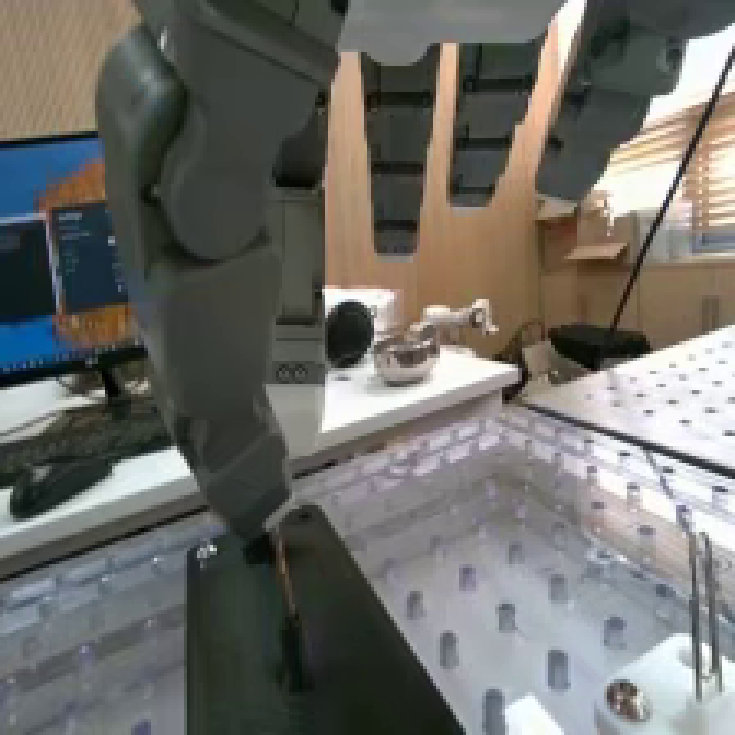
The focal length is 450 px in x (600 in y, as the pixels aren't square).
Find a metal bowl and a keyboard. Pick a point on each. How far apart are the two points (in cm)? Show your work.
Metal bowl: pixel (408, 359), depth ≈ 73.1 cm
Keyboard: pixel (113, 431), depth ≈ 71.0 cm
Offset across the image ≈ 47.8 cm
Depth offset = 73.1 - 71.0 = 2.1 cm
Straight-line distance = sqrt(offset across the image^2 + depth offset^2) = sqrt(47.8^2 + 2.1^2) = 47.8 cm
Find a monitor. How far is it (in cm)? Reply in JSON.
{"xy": [63, 306], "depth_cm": 81.2}
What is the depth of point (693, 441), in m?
0.256
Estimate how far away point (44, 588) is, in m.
0.231
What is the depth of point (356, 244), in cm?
261.3
